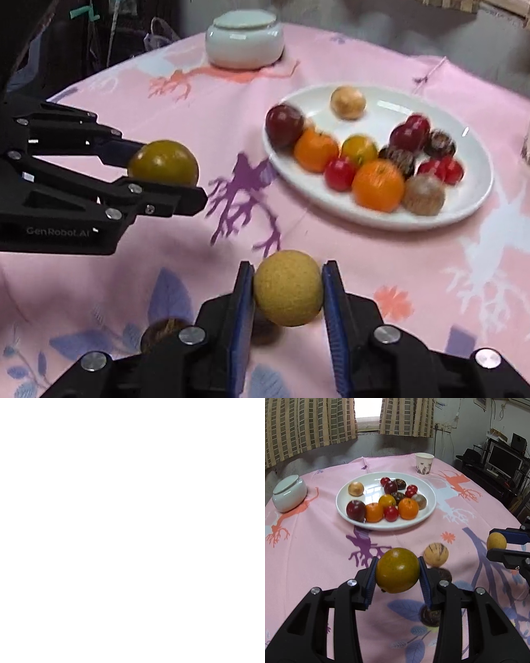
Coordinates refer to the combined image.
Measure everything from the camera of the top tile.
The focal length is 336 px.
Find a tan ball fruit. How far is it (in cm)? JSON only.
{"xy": [288, 288], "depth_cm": 10.5}
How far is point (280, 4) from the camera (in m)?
1.169
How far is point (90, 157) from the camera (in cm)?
34.6
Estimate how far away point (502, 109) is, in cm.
46.5
